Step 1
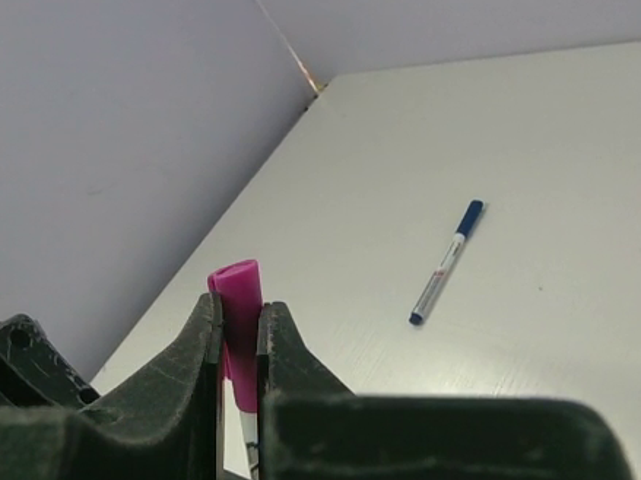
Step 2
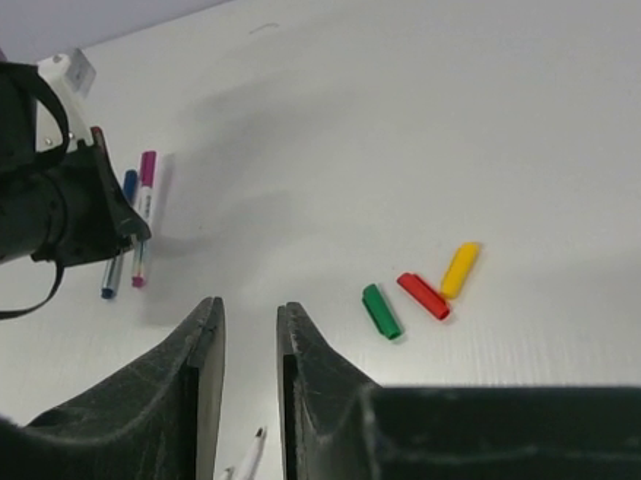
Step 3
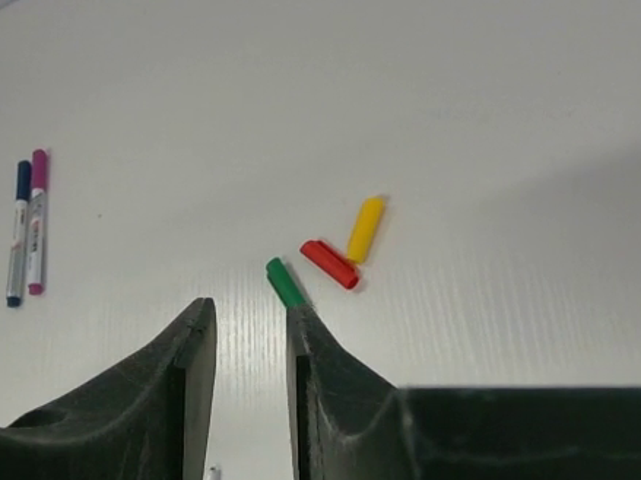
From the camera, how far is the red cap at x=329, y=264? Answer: 0.355 m
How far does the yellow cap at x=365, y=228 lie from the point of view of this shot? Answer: 0.354 m
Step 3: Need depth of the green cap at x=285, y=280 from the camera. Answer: 0.362 m
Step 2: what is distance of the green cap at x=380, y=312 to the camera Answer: 0.404 m
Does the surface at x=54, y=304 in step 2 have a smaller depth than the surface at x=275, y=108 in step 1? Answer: yes
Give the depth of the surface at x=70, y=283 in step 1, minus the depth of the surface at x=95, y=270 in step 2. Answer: 0.187 m
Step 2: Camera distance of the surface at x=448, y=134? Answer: 0.472 m
